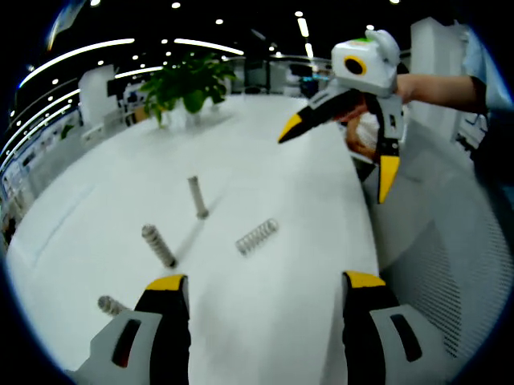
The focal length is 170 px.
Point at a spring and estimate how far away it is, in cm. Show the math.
Pixel: (258, 236)
Edge pixels: (238, 250), (276, 221)
Size in the image = √((276 − 238)² + (250 − 221)²) = 48 px
True size ≈ 5.4 cm
Distance = focal length × true size ÷ size in the image = 170 × 5.4 ÷ 48 = 19.1 cm
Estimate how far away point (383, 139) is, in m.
0.14
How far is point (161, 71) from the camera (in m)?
0.40
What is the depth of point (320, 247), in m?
0.18
